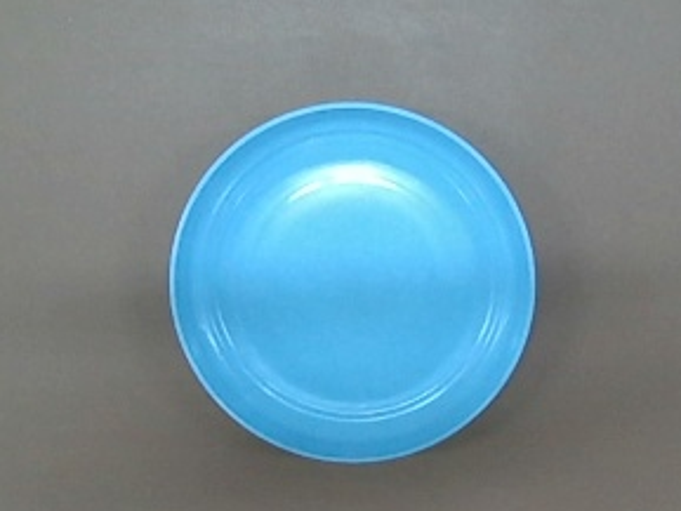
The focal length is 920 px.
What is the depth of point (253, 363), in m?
0.521
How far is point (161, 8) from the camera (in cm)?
48.9
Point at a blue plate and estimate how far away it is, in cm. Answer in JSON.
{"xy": [352, 286], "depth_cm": 51.5}
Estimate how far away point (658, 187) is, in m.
0.507
